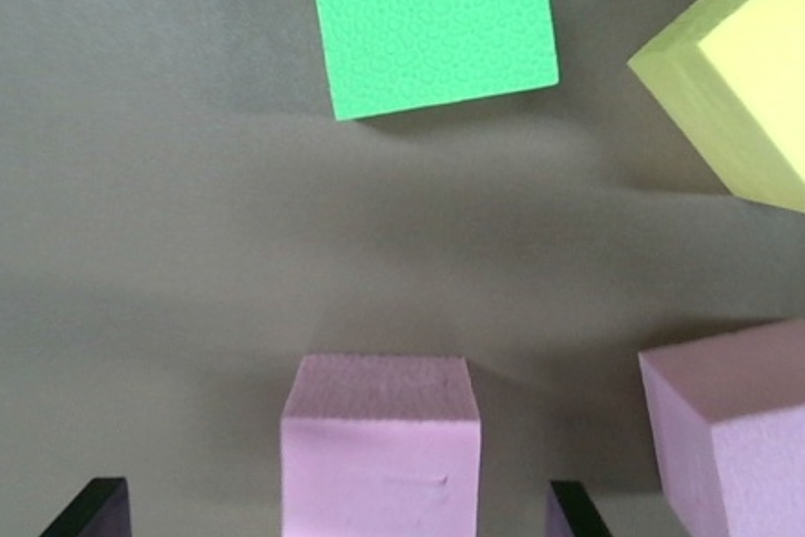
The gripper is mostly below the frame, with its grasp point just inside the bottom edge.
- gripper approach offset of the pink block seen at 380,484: 1.8 inches.
